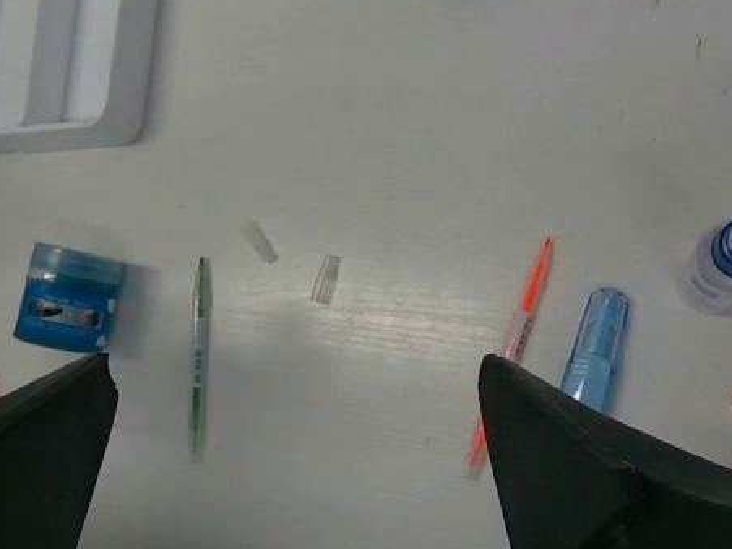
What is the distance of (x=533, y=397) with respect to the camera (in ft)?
0.382

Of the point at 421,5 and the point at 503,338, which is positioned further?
the point at 421,5

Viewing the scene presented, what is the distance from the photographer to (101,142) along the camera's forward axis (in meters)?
0.492

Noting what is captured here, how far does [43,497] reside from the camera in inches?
4.21

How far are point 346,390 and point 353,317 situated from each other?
0.152ft

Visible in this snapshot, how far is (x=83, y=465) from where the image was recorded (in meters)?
0.126

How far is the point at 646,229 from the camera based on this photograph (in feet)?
1.171

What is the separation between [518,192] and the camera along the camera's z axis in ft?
1.260

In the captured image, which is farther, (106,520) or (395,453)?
(106,520)

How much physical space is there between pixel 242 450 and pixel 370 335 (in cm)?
11.9

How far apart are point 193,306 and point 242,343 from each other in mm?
49

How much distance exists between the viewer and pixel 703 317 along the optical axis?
342 mm

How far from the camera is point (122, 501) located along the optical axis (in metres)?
0.448

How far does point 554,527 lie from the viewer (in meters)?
0.104

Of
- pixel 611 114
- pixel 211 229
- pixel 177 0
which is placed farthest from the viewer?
pixel 177 0

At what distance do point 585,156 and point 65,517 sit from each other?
335 mm

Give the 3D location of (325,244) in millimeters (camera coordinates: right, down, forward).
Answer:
(-27, -20, 422)

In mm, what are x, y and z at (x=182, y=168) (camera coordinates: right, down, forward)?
(-138, -80, 472)

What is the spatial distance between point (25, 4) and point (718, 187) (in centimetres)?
57.1

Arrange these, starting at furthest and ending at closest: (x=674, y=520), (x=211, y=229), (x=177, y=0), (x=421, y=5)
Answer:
(x=177, y=0)
(x=211, y=229)
(x=421, y=5)
(x=674, y=520)

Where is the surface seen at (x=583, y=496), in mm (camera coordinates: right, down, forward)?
(31, 32, 92)

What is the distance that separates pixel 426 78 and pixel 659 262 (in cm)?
18.0
